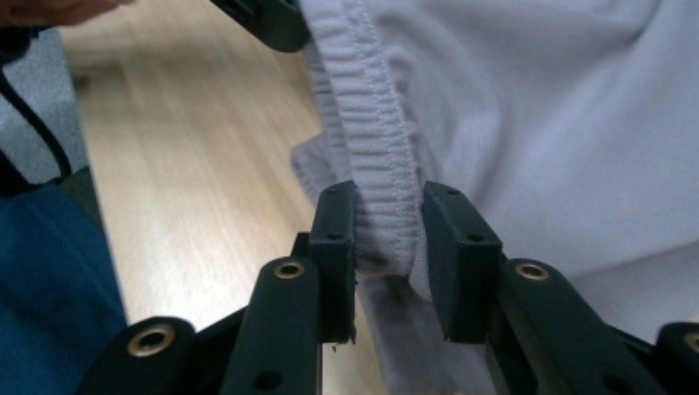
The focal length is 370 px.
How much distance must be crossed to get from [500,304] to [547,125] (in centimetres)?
13.0

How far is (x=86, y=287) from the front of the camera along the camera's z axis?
225 mm

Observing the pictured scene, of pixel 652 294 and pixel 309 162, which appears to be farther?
pixel 309 162

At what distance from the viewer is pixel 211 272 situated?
6.28 inches

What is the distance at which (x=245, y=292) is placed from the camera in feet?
0.502

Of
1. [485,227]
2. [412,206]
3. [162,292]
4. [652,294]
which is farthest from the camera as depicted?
[162,292]

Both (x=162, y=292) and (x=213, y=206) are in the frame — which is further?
(x=213, y=206)

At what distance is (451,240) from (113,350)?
61mm

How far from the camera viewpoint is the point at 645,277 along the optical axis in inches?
4.85

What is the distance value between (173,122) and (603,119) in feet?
0.731

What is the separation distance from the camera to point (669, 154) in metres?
0.159

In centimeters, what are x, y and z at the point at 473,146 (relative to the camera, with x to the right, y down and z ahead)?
(5.3, -2.2, 15.6)

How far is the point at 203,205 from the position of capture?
0.179 metres

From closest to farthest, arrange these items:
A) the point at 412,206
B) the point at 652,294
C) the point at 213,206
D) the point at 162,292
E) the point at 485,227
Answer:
the point at 485,227 < the point at 412,206 < the point at 652,294 < the point at 162,292 < the point at 213,206

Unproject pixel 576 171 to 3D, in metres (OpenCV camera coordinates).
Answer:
(0.096, -0.011, 0.153)

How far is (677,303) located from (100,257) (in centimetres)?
29.2

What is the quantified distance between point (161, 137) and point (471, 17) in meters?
0.176

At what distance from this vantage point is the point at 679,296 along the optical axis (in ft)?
0.389

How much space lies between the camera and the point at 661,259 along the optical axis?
12.7 cm

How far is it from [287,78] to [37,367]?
208 mm

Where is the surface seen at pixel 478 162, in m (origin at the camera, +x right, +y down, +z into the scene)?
(0.054, -0.014, 0.152)

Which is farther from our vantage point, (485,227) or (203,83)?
(203,83)

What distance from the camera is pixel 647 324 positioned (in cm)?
11.4
